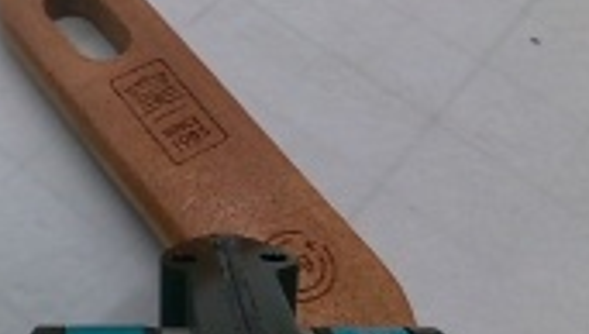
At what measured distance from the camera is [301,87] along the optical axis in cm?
14.5

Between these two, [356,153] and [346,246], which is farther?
[356,153]

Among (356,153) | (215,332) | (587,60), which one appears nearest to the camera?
(215,332)

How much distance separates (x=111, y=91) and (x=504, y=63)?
80 mm

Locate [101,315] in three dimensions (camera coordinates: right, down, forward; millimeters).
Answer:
(-29, 22, 108)

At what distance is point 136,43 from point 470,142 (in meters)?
0.06

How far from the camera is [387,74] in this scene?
15.3 centimetres

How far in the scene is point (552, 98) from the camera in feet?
0.52

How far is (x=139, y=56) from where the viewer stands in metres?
0.13

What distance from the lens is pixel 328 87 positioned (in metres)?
0.15

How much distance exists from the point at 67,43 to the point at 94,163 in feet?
0.07

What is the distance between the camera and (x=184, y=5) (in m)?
0.15

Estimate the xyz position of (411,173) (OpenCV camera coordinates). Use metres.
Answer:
(0.020, 0.002, 0.140)

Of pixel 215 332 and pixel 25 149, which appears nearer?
pixel 215 332

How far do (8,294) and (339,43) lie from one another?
82 millimetres

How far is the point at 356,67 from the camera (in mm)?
152

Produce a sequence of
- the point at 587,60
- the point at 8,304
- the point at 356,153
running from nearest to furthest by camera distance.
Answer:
1. the point at 8,304
2. the point at 356,153
3. the point at 587,60

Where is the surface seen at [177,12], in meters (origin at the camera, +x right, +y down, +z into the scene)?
(-0.023, -0.030, 0.149)

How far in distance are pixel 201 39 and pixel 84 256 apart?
0.05 metres

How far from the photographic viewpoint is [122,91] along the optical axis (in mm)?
127

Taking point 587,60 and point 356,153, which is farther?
point 587,60

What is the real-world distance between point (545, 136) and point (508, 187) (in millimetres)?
16

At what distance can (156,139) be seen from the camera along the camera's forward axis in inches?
4.79
